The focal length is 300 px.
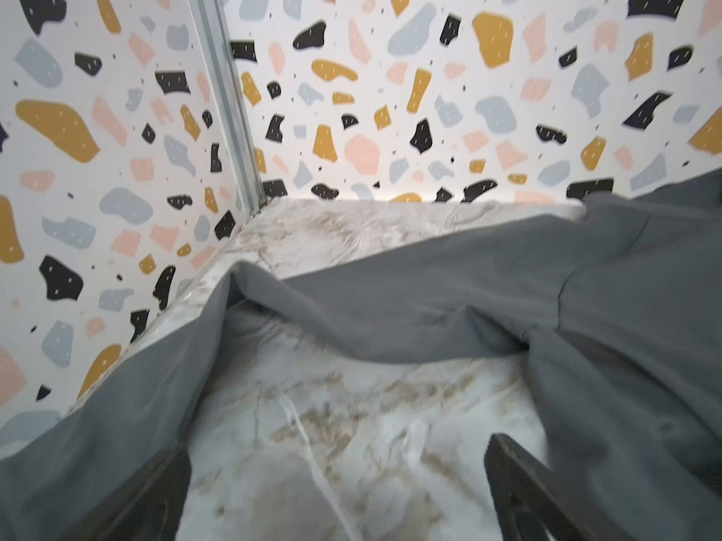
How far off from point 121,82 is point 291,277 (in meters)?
0.265

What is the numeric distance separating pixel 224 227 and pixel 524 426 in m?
0.467

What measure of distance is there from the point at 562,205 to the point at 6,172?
59.8cm

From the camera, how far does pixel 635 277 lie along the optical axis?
290 millimetres

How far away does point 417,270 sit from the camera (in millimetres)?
333

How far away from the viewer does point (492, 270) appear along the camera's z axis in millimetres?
334

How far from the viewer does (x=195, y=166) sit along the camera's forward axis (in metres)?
0.417

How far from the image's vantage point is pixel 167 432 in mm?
176

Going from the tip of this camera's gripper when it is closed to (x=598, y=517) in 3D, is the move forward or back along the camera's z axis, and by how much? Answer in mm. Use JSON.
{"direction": "back", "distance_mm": 26}

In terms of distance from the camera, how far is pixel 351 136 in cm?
48.1

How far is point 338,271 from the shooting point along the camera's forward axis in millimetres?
333

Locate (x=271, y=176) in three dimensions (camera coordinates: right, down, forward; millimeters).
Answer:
(-161, -155, 535)

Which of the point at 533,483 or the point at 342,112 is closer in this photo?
the point at 533,483

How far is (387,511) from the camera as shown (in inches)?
6.40

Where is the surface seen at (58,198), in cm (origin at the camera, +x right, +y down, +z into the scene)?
(-27.5, -6.1, 25.6)

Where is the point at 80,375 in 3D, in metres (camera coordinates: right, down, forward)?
(-0.277, 0.097, 0.272)

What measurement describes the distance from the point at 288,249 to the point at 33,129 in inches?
9.78

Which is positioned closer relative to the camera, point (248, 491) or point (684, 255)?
point (248, 491)

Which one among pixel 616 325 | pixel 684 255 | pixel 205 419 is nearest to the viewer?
pixel 205 419

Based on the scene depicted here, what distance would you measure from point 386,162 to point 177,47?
31.3cm

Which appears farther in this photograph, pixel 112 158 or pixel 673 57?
pixel 673 57

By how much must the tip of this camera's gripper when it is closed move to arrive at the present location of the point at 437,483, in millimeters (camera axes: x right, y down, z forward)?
(52, 60, 82)

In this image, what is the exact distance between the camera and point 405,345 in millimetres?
241

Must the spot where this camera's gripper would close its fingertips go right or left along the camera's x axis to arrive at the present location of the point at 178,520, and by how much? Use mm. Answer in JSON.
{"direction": "left", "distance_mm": 43}

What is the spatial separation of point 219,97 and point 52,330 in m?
0.358

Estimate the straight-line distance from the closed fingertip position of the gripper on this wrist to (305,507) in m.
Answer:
0.103

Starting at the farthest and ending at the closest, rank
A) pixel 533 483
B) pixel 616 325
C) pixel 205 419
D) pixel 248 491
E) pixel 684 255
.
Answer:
pixel 684 255 → pixel 616 325 → pixel 205 419 → pixel 248 491 → pixel 533 483
